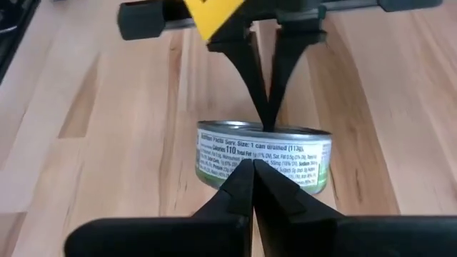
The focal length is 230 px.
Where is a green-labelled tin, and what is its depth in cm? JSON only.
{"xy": [294, 148], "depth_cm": 11.8}
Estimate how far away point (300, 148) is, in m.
0.12
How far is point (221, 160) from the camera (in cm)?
12.8
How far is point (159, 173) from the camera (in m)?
0.20
